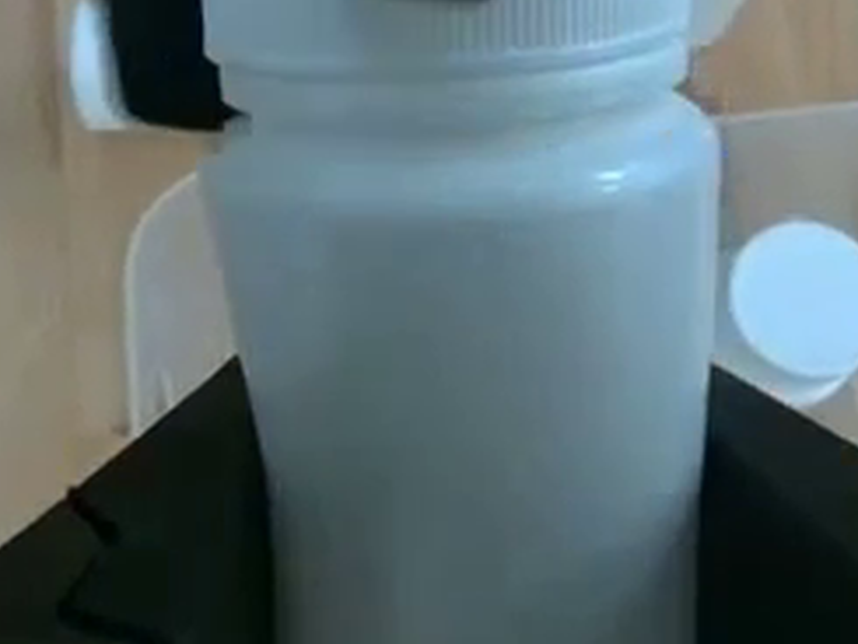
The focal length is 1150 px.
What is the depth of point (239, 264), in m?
0.08
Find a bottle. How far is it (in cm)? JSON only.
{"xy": [457, 176], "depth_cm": 7.6}
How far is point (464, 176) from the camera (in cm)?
7.6
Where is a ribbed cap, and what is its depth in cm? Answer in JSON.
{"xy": [302, 19], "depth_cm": 7.6}
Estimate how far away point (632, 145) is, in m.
0.08
